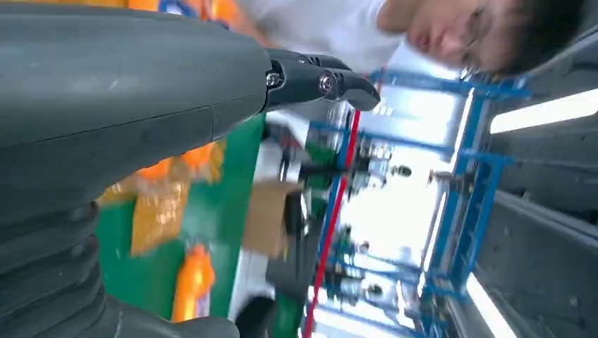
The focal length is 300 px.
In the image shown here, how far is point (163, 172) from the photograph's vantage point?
0.508 m
